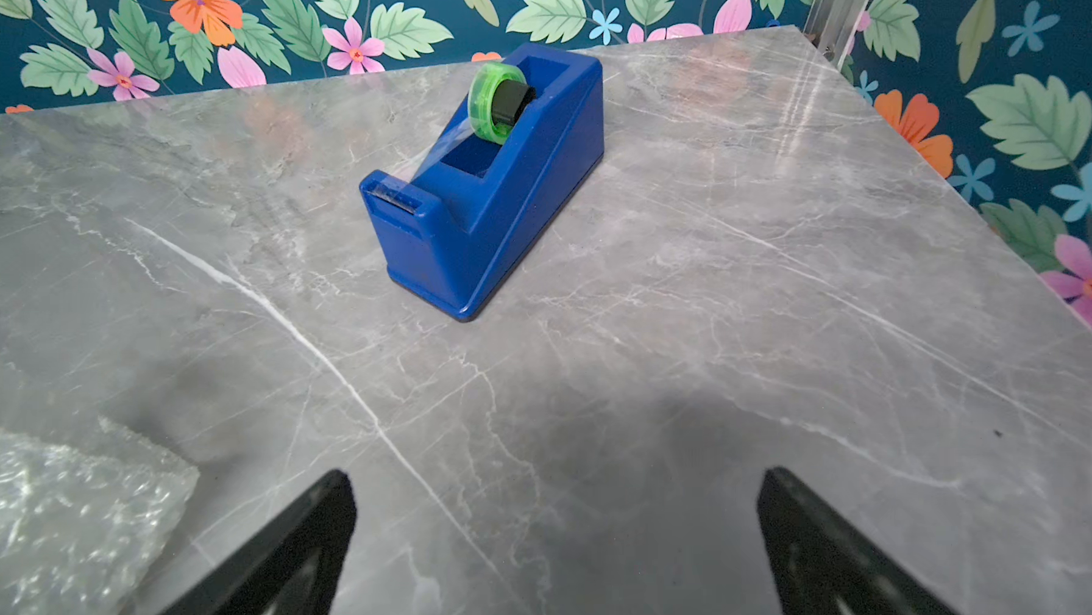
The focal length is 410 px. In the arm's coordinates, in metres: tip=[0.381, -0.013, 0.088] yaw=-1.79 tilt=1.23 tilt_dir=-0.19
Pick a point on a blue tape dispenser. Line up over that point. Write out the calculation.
Blue tape dispenser: pixel (486, 187)
Spot straight below the gripper: (563, 561)
Offset right in the image ≈ -0.030 m
Offset up in the image ≈ 0.132 m
Image right, in the arm's axes = (cos(yaw), sin(yaw)) = (cos(-1.79), sin(-1.79)) = (-0.217, -0.976)
Image up, in the arm's axes = (-sin(yaw), cos(yaw)) = (0.976, -0.217)
Move = offset right · image right + offset up · image up = -0.030 · (-0.217, -0.976) + 0.132 · (0.976, -0.217) = (0.135, 0.001) m
New position = tip + move = (0.381, -0.013) + (0.135, 0.001) = (0.516, -0.012) m
Distance to move = √(0.135² + 0.001²) = 0.135 m
Lined up before the move (within 0.02 m)? 0.135 ≥ 0.02, so no
